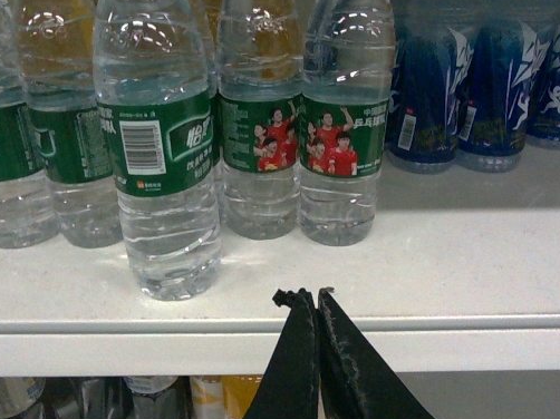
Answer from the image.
Which is nearer to the camera, would you say: the spot at <389, 413> or the spot at <293, 17>?
The spot at <389, 413>
Which is nearer to the camera, would you say: the spot at <86, 62> or the spot at <447, 46>?
The spot at <86, 62>
Which is nearer to the camera, would you say: the spot at <264, 210> or the spot at <109, 310>?
The spot at <109, 310>
is the white shelf at <461, 283> closer than 30 inches to the camera
Yes
What distance separates the white shelf at <461, 283> from the spot at <293, 17> (inches)?
About 8.6 inches
Does the gap between the lens and the spot at <300, 38> exceed 16 inches?
No
Can you estimate how far the spot at <109, 310> is from the spot at <264, 210> (inches)?
About 5.3 inches
